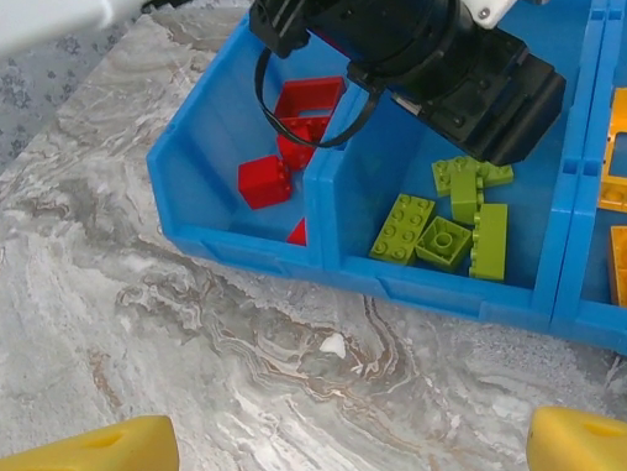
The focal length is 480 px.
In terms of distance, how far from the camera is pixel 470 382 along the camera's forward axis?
32.0cm

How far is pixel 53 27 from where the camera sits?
0.499 ft

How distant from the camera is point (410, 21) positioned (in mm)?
211

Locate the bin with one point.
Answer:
(442, 294)

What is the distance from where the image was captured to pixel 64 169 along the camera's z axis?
609 mm

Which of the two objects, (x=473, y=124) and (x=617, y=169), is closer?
(x=473, y=124)

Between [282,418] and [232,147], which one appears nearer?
[282,418]

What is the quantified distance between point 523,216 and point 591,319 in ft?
0.415

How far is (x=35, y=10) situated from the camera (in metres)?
0.148

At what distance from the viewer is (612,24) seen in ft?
1.006

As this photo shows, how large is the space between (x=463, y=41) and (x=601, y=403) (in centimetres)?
23.4

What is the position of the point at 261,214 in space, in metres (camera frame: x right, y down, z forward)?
(-0.049, -0.020, 0.462)

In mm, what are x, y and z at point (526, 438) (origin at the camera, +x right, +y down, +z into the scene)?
(134, 128, 290)

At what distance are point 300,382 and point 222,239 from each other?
0.417ft

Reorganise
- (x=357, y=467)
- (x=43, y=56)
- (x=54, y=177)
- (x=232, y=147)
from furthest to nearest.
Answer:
(x=43, y=56) → (x=54, y=177) → (x=232, y=147) → (x=357, y=467)

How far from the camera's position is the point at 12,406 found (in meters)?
0.432

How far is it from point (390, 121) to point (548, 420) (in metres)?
0.327

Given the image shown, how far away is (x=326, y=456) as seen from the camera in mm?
324
